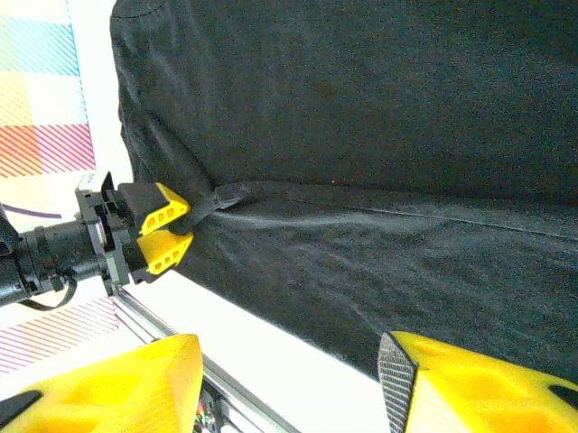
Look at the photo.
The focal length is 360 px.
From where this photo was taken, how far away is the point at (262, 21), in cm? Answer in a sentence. It's about 26.0 centimeters away.
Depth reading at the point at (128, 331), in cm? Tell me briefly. 70.1 centimeters from the camera.
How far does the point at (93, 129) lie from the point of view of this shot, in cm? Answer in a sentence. The point at (93, 129) sits about 61.5 centimeters away.
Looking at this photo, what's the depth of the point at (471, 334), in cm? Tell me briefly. Approximately 19.0 centimeters.
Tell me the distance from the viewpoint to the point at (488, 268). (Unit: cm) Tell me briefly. 17.8 centimeters or so.
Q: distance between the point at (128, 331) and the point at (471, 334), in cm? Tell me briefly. About 67.6 centimeters apart.
